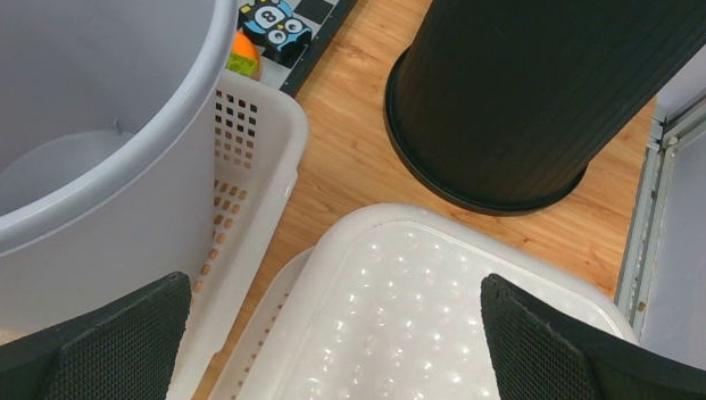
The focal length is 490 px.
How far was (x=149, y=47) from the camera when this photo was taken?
1.146 feet

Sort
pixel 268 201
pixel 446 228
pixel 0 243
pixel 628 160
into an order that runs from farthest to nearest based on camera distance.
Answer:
1. pixel 628 160
2. pixel 268 201
3. pixel 446 228
4. pixel 0 243

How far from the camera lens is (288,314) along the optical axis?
281mm

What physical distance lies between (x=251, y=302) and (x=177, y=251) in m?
0.127

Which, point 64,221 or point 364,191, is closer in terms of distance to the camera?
point 64,221

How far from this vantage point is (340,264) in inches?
11.68

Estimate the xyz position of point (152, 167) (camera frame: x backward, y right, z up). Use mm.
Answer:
(-194, -79, 13)

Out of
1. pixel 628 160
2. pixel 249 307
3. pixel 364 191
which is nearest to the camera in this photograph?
pixel 249 307

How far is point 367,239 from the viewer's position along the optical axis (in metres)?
0.307

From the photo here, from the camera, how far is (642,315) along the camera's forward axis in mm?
519

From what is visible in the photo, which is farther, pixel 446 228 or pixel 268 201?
pixel 268 201

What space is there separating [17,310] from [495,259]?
26.9 centimetres

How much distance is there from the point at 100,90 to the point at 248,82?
129 mm

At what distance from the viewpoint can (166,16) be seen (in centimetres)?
30.6

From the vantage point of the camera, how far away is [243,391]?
26.1 cm

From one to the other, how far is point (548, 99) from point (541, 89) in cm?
1.1

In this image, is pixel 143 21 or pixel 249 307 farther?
pixel 249 307

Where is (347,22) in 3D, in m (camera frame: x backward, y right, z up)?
(-0.580, -0.007, 0.207)

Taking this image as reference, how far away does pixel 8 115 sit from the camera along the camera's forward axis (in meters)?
0.392

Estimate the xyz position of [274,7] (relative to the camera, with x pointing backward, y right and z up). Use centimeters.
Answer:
(-52.0, -8.2, 20.1)

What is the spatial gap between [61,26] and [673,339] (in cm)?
58.7

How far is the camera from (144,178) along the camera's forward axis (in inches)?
7.72

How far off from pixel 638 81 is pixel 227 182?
34.9 cm
